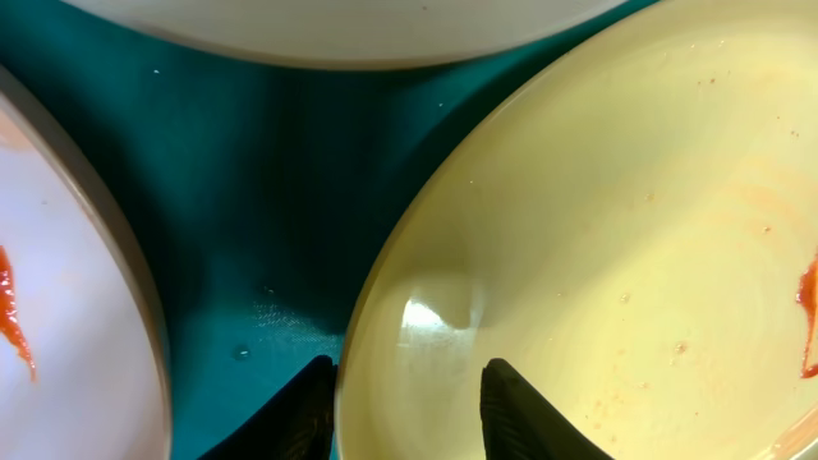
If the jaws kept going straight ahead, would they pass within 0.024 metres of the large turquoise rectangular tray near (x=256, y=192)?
no
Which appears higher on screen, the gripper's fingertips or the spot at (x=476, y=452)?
the gripper's fingertips
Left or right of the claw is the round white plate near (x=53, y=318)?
left
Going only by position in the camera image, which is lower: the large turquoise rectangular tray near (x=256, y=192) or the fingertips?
the fingertips
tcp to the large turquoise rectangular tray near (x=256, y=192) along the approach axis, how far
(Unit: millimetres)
15
